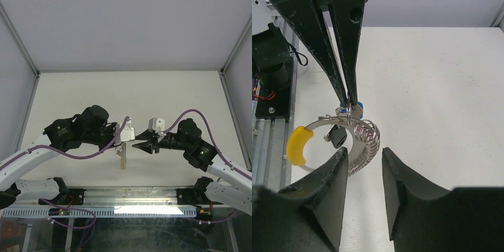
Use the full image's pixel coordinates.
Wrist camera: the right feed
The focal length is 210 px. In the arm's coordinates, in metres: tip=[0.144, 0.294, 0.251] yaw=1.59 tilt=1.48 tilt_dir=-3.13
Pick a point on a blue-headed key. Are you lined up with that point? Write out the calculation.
Blue-headed key: pixel (358, 108)
Where the gripper would land, going straight down: (355, 216)
Offset right in the image ~ -0.006 m
Offset up in the image ~ 0.043 m
Image right, in the arm's axes = (cos(yaw), sin(yaw)) = (cos(1.59), sin(1.59)) = (-0.019, 1.000)
Image up, in the arm's axes = (-sin(yaw), cos(yaw)) = (-1.000, -0.019)
Move = offset right * image right + offset up * image up = -0.006 * (-0.019, 1.000) + 0.043 * (-1.000, -0.019) = (-0.043, -0.007) m
Goal = tip + move = (0.144, 0.294) + (-0.043, -0.007) = (0.101, 0.287) m
Length of the move = sqrt((-0.043)**2 + (-0.007)**2) = 0.044 m
Lined up (within 0.02 m)? 0.044 >= 0.02, so no
